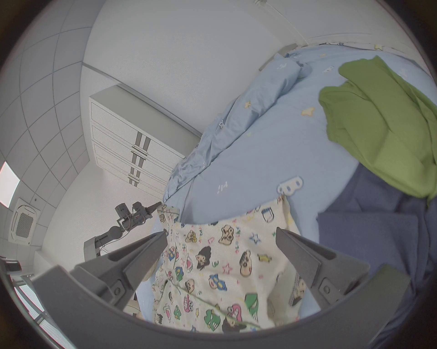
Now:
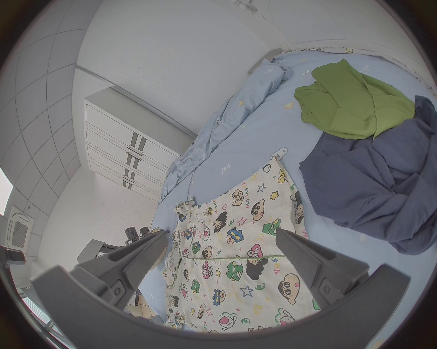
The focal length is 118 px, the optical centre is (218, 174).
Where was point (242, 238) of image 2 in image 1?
[225, 289]
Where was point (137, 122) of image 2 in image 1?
[143, 121]
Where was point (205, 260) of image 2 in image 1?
[187, 294]
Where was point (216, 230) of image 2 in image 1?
[199, 266]
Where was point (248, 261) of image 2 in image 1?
[226, 319]
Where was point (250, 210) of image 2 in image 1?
[239, 258]
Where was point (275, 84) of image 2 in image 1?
[289, 82]
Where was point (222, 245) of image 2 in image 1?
[203, 286]
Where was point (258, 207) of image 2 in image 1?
[248, 258]
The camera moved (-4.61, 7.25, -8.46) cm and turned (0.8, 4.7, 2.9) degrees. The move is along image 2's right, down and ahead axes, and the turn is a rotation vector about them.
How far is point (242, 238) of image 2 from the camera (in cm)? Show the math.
Match in image 1: (225, 289)
Lens distortion: too large to triangulate
Depth ≈ 25.2 cm
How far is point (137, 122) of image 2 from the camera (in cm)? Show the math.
Match in image 1: (143, 121)
Lens distortion: too large to triangulate
Depth ≈ 120.3 cm
